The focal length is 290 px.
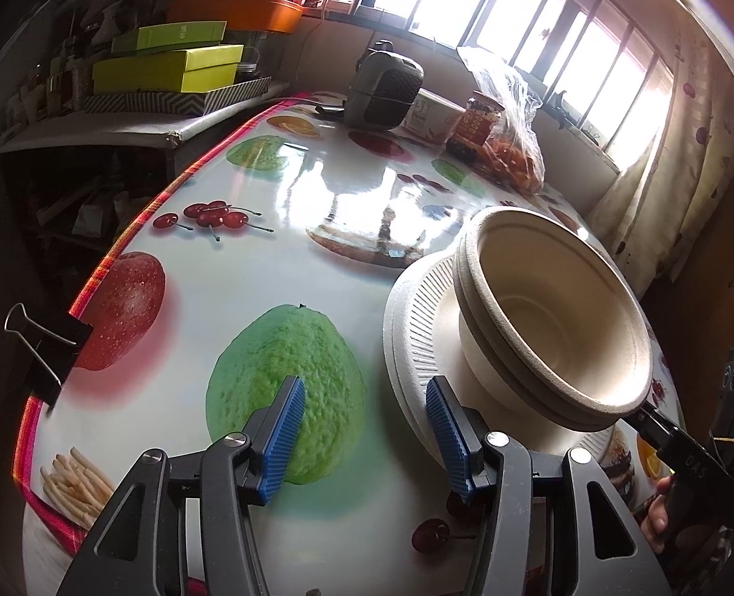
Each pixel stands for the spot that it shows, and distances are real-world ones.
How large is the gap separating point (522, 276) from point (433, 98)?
425 millimetres

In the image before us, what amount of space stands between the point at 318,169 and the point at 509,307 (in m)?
0.212

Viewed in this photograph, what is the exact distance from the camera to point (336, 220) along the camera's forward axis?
0.219 meters

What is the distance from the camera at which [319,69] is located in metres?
0.559

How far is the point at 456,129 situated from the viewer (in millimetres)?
454

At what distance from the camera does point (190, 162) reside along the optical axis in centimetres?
35.0

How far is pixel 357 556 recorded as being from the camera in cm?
8.4

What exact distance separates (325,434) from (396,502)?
45mm

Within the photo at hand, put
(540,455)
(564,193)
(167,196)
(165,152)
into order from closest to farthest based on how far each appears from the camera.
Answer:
(540,455)
(167,196)
(165,152)
(564,193)

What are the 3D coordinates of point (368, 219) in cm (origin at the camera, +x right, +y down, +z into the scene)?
(0.1, -6.4, 23.4)

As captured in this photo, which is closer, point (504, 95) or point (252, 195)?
point (252, 195)

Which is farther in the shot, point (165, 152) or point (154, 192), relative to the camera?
point (154, 192)

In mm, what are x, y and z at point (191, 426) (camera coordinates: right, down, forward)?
(-74, 53, 99)

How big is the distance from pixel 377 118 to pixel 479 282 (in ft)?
1.275

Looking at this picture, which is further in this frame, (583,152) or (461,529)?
(583,152)

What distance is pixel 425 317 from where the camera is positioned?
16.0cm

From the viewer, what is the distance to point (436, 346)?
152mm

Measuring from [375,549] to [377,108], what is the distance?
47.7 centimetres

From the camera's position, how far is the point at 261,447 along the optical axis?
0.230 ft

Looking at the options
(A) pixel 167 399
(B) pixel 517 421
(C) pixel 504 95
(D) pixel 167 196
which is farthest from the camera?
(C) pixel 504 95

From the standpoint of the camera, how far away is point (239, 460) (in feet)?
0.215

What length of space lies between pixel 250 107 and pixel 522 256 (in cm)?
51.9

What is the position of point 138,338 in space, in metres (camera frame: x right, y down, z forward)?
(-0.113, 0.019, 0.112)
